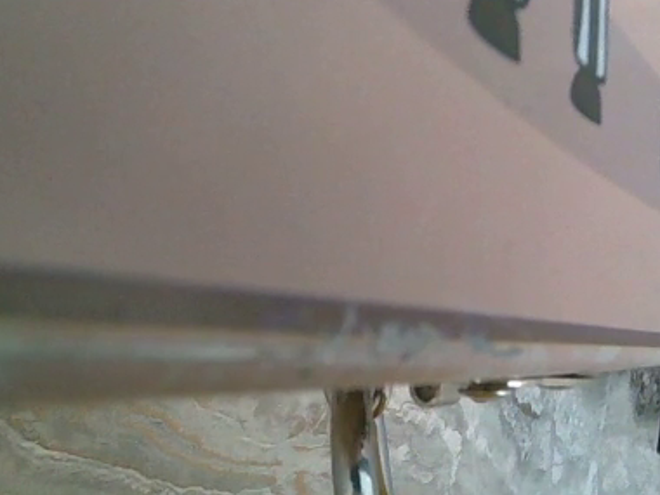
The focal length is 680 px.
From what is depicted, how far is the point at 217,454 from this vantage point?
0.442ft

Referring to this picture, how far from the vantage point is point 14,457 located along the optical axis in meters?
0.105

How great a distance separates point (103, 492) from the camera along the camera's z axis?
0.116 meters

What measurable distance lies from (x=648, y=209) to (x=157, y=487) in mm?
97

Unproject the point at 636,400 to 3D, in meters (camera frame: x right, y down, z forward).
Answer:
(0.168, 0.084, 0.355)

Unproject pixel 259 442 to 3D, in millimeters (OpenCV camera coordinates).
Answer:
(-15, 41, 143)

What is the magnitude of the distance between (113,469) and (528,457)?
177mm

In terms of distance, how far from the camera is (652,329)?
0.238 feet

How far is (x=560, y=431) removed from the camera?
27.2 centimetres

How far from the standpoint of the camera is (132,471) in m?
0.120

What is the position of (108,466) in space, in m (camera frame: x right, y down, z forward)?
(-0.037, 0.037, 0.117)

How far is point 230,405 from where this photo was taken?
13.7 cm

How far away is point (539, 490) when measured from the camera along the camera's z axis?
258mm

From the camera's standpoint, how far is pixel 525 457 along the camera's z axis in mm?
247
